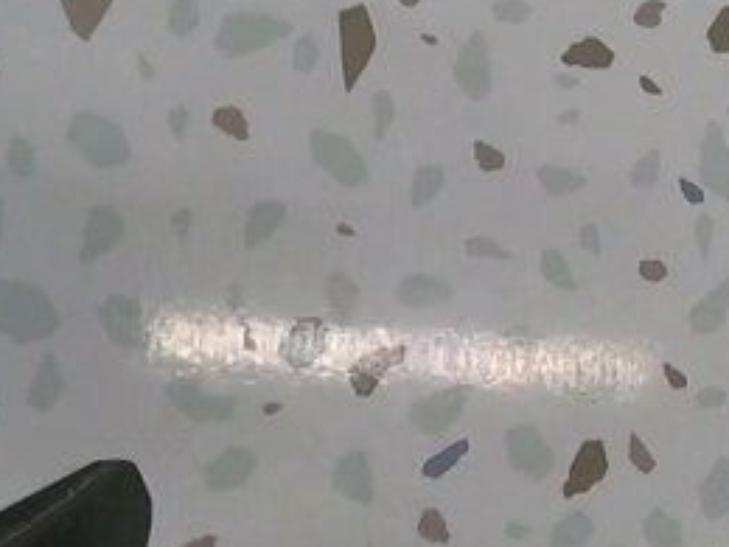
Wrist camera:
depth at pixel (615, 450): 33.4 cm
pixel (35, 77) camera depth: 30.7 cm
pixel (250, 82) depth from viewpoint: 32.2 cm
